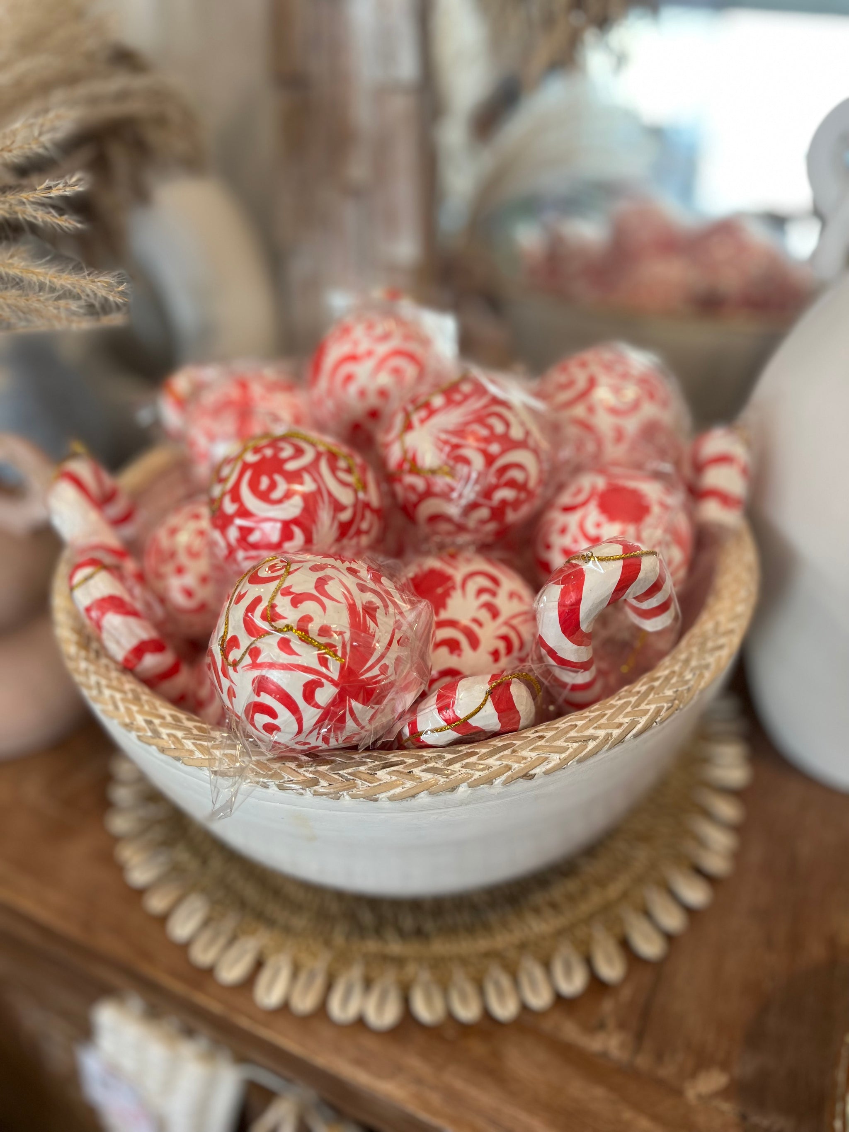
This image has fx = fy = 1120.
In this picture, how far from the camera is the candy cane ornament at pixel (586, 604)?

17.3 inches

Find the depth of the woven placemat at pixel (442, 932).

22.1 inches

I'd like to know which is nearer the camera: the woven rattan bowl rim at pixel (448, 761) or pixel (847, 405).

The woven rattan bowl rim at pixel (448, 761)

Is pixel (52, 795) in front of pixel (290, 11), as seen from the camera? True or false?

True

